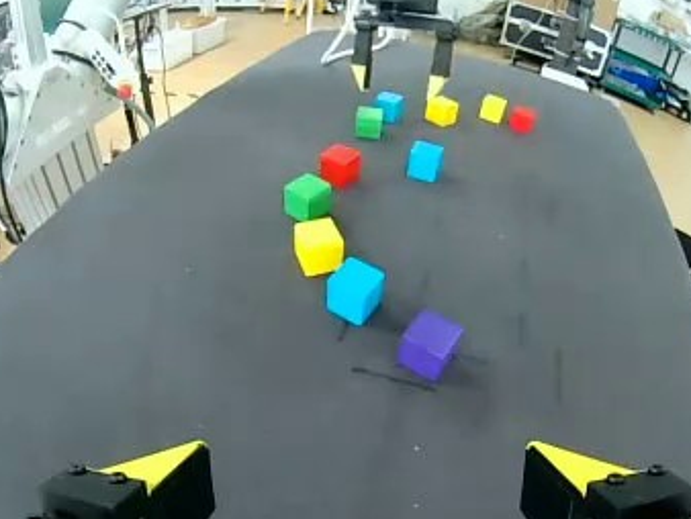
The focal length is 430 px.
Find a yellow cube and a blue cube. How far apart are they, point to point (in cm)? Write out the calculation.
Yellow cube: at (317, 242), depth ≈ 31.8 cm
Blue cube: at (354, 291), depth ≈ 29.3 cm
Difference in the image plane ≈ 4.7 cm
Depth difference = 31.8 − 29.3 = 2.5 cm
Straight-line distance = √(difference in the image plane² + depth difference²) = √(4.7² + 2.5²) = 5.3 cm
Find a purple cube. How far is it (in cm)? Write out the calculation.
Location: (432, 338)
Edges: (415, 370), (442, 317)
Apparent size = √((442 − 415)² + (370 − 317)²) = 59 px
True size ≈ 3.8 cm
Distance from the camera = focal length × true size / apparent size = 430 × 3.8 / 59 = 27.7 cm
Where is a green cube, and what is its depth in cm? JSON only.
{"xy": [309, 195], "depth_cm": 36.0}
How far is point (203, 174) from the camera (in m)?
0.419
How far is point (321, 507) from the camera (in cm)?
22.0
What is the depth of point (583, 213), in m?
0.435
